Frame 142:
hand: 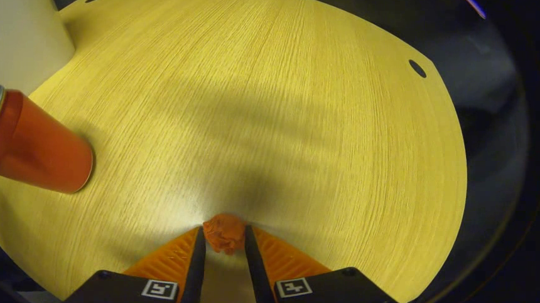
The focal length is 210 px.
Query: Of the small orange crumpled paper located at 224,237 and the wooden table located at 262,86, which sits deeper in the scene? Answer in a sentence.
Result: My answer is the wooden table.
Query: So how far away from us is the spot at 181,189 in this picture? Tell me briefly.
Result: Estimated at 6 in.
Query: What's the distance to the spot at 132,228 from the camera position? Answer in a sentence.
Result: It's 5 in away.
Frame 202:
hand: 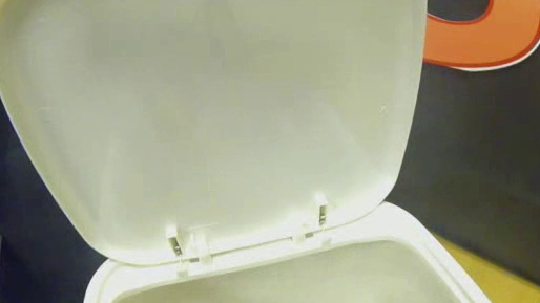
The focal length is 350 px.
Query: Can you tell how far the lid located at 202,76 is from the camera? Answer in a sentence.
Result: It's roughly 6 in from the lens.
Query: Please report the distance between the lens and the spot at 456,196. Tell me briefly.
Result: Close to 18 in.
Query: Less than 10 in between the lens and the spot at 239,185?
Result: yep
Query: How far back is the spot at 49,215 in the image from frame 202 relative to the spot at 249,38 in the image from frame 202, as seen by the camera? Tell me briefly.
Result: Approximately 21 in.
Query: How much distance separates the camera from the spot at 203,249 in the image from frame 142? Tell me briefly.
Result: 4 in, roughly.
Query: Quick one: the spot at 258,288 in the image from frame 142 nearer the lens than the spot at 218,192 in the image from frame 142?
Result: yep
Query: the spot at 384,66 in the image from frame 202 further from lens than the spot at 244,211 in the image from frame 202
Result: nope
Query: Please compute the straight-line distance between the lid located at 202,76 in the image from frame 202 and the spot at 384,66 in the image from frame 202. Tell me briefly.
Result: About 4 in, straight-line.
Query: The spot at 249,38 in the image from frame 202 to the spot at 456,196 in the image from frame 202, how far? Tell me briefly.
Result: Looks like 17 in.
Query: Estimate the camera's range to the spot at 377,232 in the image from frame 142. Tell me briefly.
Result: Depth: 7 in.
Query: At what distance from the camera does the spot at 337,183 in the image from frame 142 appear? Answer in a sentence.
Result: It's about 7 in away.
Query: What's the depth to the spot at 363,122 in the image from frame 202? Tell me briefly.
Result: Approximately 7 in.
